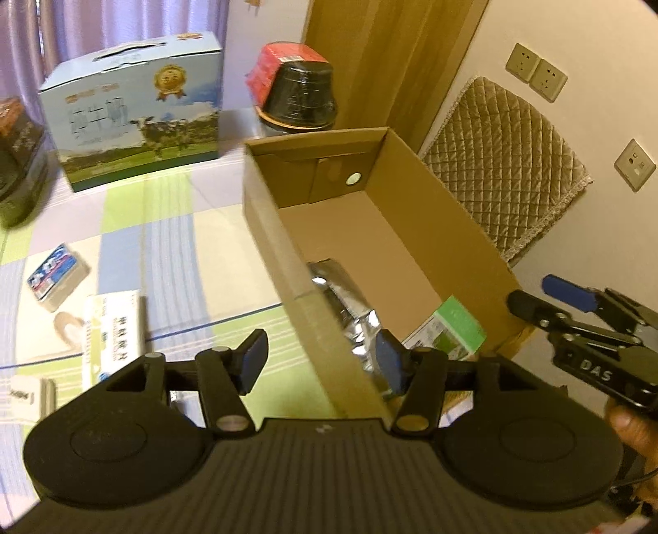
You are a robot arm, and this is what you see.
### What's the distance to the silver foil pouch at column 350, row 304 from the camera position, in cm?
around 31.0 centimeters

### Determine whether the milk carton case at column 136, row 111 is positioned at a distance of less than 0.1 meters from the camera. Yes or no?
no

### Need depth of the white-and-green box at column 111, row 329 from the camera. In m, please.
around 0.273 meters

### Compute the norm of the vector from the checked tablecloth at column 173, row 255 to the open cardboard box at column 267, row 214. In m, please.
around 0.162 meters

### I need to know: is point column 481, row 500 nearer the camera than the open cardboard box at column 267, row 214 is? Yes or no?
yes

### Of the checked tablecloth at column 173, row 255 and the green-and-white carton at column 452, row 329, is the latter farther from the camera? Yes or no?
no

